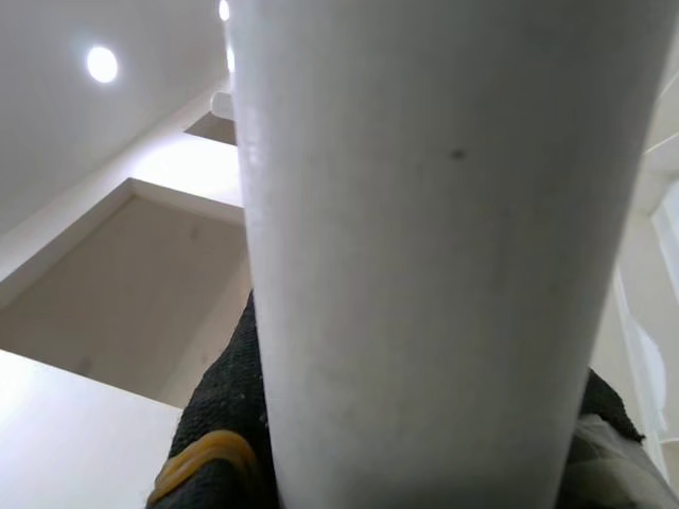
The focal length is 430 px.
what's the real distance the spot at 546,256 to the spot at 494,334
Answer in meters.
0.012m
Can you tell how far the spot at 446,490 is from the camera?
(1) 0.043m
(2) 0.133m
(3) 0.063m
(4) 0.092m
(3) 0.063m
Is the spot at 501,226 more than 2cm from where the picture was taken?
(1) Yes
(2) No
(1) Yes
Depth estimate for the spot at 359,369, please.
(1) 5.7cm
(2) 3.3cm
(1) 5.7cm
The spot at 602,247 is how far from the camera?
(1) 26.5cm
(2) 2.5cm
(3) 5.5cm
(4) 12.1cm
(3) 5.5cm
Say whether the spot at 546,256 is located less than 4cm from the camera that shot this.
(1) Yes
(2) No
(2) No
